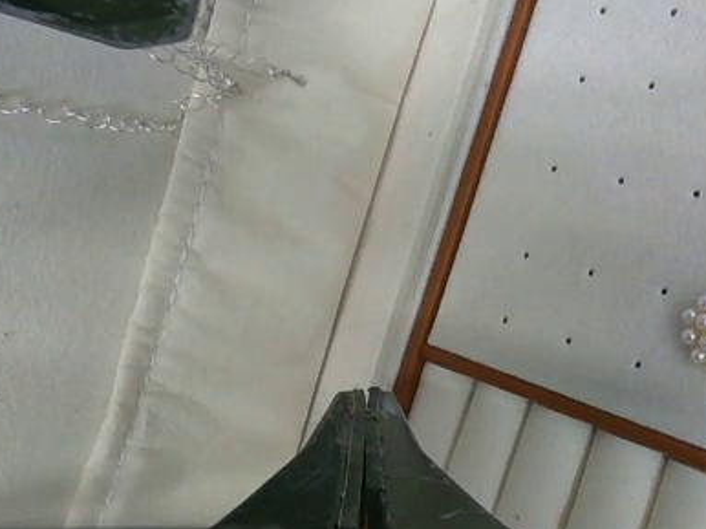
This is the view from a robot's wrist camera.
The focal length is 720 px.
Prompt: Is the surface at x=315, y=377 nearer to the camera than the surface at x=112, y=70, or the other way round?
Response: the surface at x=112, y=70

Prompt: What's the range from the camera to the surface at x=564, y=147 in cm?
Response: 14.8 cm

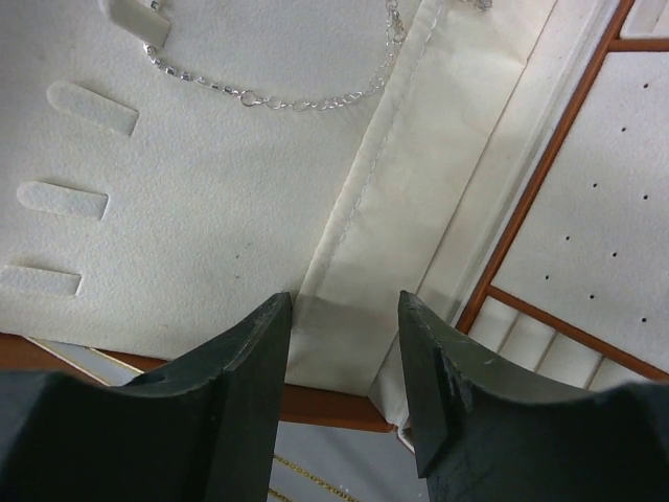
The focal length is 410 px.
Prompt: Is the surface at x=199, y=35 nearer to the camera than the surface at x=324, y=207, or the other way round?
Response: the surface at x=199, y=35

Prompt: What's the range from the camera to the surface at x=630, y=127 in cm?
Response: 12.6 cm

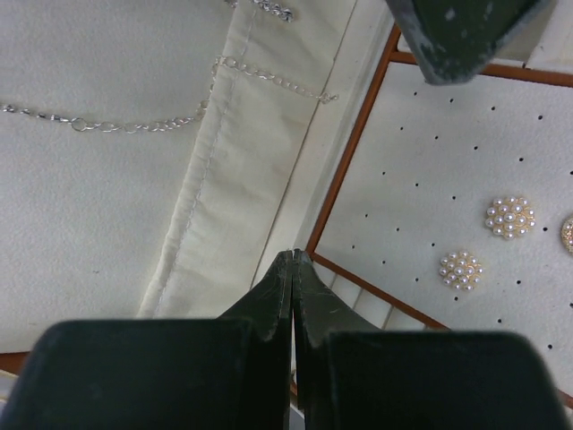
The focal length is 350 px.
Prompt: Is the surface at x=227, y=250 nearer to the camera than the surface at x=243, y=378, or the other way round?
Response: the surface at x=243, y=378

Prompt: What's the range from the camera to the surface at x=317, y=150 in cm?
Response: 16.4 cm

